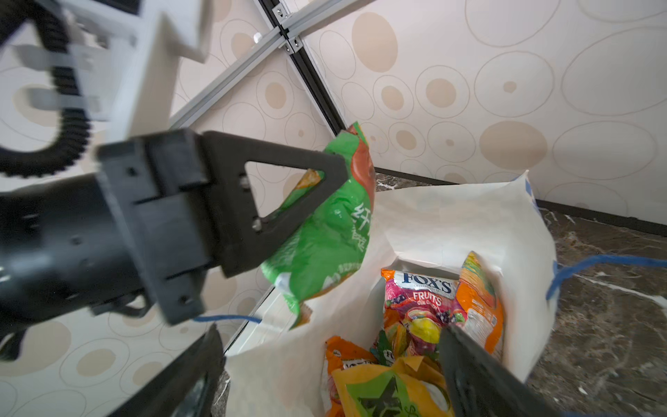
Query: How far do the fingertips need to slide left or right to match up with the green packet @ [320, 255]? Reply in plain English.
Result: Close to 0.2 inches to the left.
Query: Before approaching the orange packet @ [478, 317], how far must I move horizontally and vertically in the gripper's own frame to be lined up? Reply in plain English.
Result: You'd move 7.2 inches to the right and 6.2 inches down.
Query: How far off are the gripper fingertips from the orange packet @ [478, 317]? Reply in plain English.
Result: Roughly 10.9 inches.
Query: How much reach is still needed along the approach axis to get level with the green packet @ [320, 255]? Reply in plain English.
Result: 1.7 inches or so.
